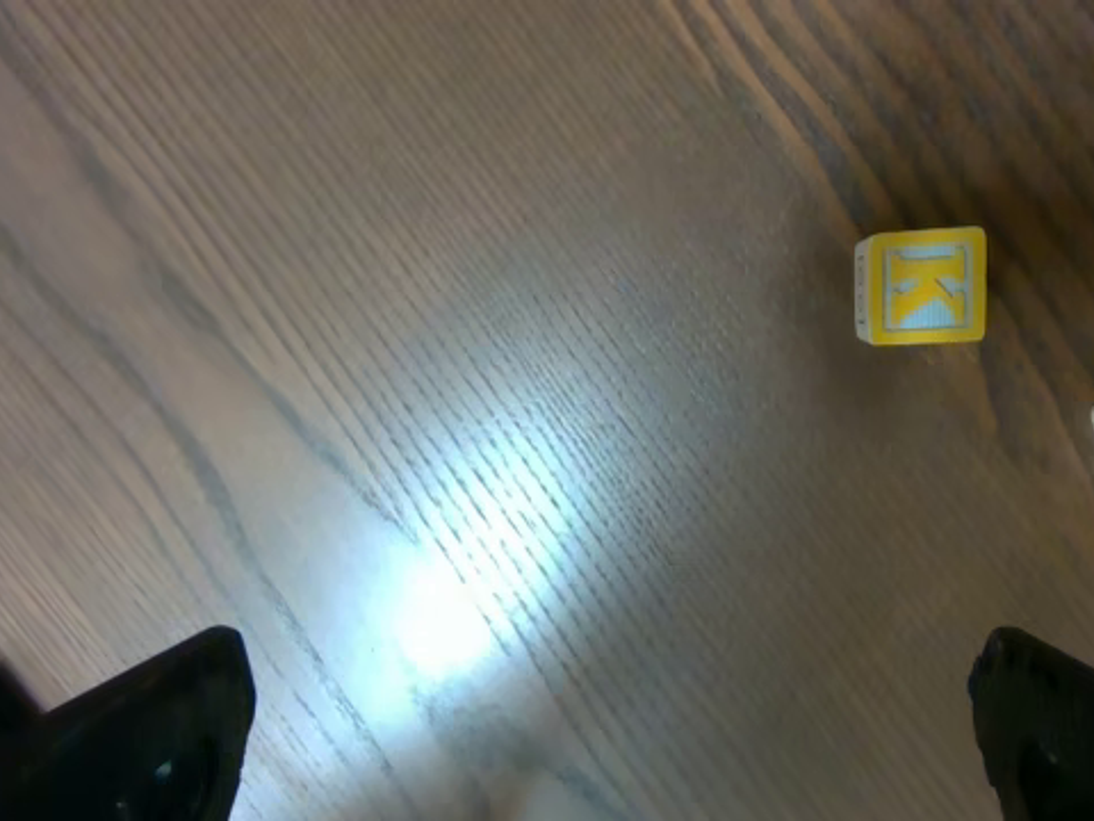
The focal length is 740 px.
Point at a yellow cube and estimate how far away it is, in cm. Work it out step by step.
Position in the image: (915, 265)
Edges: (920, 231), (920, 343)
Apparent size = 343 - 231 = 112 px
True size ≈ 3.0 cm
Distance from the camera = focal length × true size / apparent size = 740 × 3.0 / 112 = 19.8 cm
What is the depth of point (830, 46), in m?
0.221
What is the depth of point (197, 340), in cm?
28.1
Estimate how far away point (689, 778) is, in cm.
26.8
